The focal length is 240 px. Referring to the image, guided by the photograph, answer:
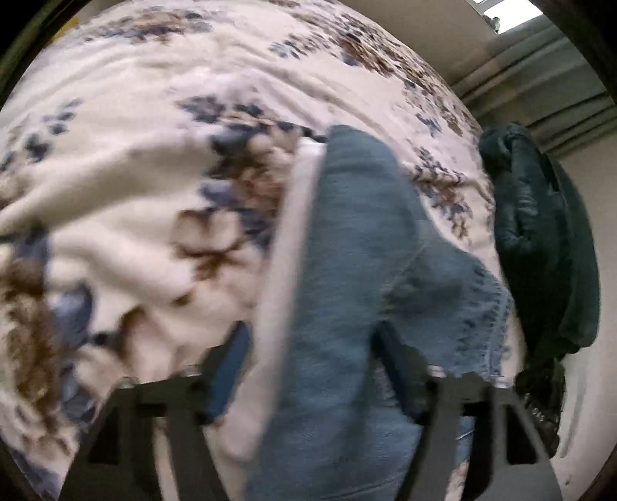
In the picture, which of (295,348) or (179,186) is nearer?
(295,348)

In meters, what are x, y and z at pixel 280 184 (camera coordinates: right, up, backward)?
(-0.028, 0.070, -0.202)

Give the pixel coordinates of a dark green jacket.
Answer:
[539, 239]

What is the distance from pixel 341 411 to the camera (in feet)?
0.29

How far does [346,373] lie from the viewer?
9.5 cm

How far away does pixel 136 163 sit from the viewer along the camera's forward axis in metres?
0.14

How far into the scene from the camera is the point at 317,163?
0.542 ft

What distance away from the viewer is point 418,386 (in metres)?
0.07

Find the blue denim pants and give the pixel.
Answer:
[354,246]

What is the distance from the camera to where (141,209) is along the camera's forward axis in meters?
0.14

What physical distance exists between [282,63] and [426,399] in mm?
437

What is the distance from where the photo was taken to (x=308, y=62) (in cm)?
30.6

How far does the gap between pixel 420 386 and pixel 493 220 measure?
25.02 inches

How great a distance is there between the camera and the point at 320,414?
3.35 inches

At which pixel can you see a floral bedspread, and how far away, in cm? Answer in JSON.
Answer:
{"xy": [127, 162], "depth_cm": 13.7}

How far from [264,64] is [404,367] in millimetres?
407

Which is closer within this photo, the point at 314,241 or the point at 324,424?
the point at 324,424

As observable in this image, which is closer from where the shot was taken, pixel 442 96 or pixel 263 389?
pixel 263 389

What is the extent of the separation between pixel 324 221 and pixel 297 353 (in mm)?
70

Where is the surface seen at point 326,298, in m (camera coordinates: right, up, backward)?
(0.007, -0.017, -0.106)
